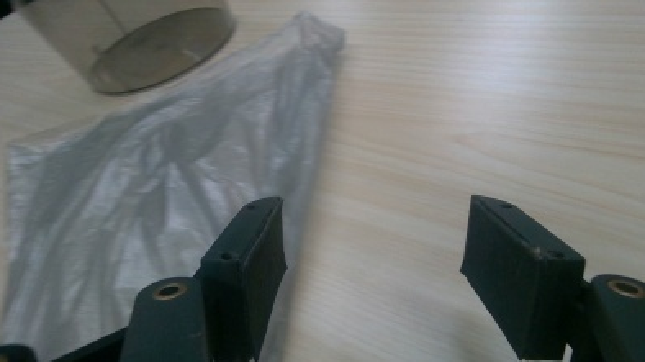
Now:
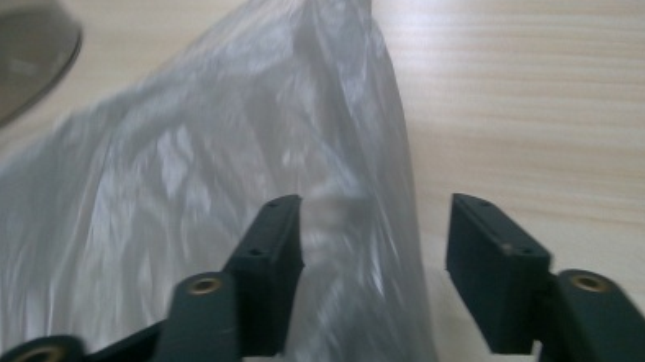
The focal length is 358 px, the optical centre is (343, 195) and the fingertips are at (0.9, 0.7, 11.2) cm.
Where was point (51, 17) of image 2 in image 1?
[219, 12]
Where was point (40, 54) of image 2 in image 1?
[205, 38]
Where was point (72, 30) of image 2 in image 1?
[229, 23]
